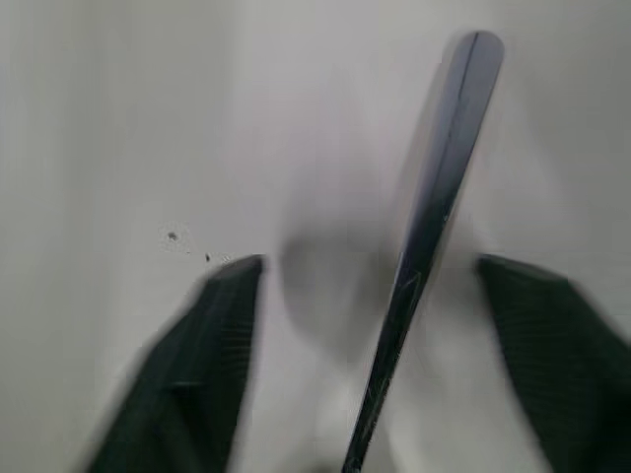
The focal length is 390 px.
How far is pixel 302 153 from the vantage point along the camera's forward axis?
120 millimetres

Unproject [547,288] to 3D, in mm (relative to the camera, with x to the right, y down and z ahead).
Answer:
(46, 10, 74)

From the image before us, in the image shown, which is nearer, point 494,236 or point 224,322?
point 224,322

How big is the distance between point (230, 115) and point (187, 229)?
4.0cm

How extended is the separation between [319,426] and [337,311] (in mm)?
32

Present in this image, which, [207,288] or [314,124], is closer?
[207,288]

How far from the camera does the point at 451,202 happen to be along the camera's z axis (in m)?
0.10

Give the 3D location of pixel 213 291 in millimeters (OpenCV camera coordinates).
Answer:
(-19, 11, 75)

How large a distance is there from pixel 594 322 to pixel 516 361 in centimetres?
2.0

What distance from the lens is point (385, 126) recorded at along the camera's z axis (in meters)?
0.11

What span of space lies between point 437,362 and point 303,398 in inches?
1.51

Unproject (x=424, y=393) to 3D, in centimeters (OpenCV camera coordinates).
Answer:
(3.0, 4.1, 10.1)

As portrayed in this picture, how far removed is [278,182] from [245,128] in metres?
0.02

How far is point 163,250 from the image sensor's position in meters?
0.13

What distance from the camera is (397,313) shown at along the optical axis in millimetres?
106

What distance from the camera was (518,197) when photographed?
10.1 centimetres

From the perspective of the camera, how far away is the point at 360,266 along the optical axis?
11.0 centimetres

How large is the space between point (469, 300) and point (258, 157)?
7.5cm

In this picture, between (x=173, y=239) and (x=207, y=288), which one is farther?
(x=173, y=239)

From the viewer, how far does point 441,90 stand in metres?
0.11

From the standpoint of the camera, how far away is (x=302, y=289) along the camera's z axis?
0.11m
